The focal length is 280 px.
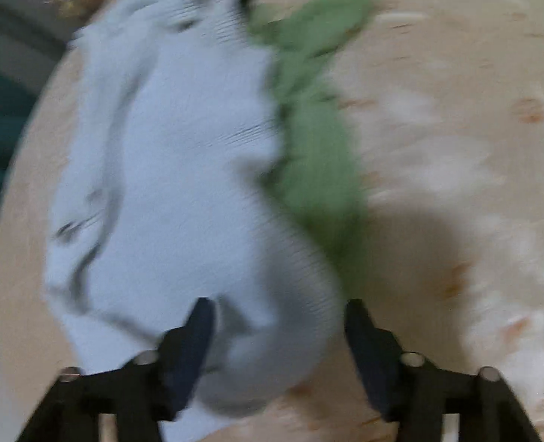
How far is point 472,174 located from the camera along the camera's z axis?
0.395 ft

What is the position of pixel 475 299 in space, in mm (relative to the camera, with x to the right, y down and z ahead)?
(101, 38, 108)

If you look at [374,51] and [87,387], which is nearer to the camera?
[87,387]

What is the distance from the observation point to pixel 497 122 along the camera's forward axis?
0.117 metres

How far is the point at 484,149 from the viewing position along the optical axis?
0.119 meters

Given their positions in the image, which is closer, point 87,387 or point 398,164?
point 87,387

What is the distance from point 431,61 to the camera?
13.7 centimetres

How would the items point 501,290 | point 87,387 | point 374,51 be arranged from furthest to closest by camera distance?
point 374,51, point 501,290, point 87,387

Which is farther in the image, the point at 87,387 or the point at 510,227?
the point at 510,227

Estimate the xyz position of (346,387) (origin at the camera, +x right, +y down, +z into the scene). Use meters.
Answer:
(0.039, 0.088, 0.125)

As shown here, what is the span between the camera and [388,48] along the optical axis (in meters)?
0.151

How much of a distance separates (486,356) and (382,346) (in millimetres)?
91

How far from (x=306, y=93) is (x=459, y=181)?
0.341 feet

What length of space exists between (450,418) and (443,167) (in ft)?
0.430

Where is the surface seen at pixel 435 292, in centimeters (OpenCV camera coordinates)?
(8.0, 3.5, 11.7)

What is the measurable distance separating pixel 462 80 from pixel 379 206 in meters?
0.104

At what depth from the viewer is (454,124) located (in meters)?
0.129

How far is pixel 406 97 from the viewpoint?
14.4 cm

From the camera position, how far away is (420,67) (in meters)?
0.140

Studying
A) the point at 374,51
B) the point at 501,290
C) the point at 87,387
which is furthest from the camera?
the point at 374,51

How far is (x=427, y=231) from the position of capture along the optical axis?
12.5cm

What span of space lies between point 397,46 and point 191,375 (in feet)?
0.686

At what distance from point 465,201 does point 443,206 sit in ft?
0.042
